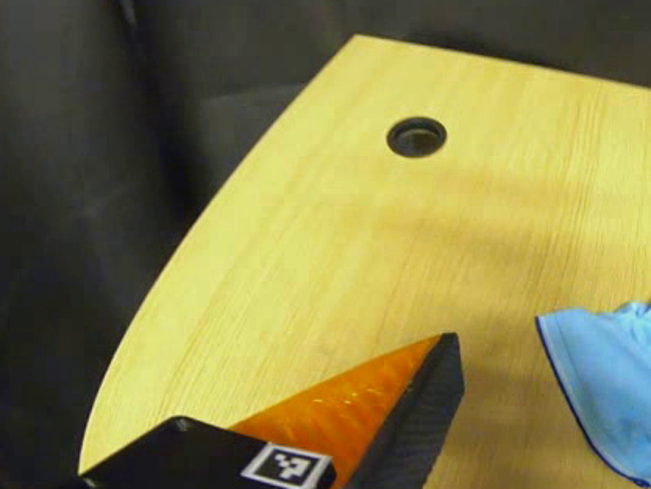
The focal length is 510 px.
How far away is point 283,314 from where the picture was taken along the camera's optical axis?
1.252ft

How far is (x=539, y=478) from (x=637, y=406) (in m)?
0.08

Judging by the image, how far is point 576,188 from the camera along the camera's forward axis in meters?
0.38

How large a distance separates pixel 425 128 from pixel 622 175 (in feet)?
0.63

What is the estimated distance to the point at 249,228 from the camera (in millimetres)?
437

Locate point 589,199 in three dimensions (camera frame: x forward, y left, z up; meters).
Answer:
(0.367, -0.215, 0.039)

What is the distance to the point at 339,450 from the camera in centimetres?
10.8

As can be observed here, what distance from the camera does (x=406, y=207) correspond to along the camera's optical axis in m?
0.41

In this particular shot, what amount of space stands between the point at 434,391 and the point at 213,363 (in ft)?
0.88

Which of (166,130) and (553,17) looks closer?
(553,17)

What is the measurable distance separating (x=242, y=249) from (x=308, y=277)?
0.07m

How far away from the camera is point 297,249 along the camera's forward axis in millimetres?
413

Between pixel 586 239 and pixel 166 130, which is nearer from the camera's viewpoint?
pixel 586 239

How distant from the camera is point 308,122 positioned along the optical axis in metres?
0.50

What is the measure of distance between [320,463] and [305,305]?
28.3 cm

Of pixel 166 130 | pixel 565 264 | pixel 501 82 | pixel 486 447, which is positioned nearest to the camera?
pixel 486 447

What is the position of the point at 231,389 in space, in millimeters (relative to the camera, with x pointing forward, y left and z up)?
(357, 80, -119)

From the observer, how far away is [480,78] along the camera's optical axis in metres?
0.48

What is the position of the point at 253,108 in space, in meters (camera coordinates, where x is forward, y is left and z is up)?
(0.600, 0.097, 0.176)

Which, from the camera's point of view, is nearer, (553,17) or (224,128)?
(553,17)

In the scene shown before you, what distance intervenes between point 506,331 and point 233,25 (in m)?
0.46

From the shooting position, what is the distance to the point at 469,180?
1.346 ft

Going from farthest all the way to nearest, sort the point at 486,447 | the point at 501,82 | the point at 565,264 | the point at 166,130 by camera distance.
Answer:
the point at 166,130, the point at 501,82, the point at 565,264, the point at 486,447
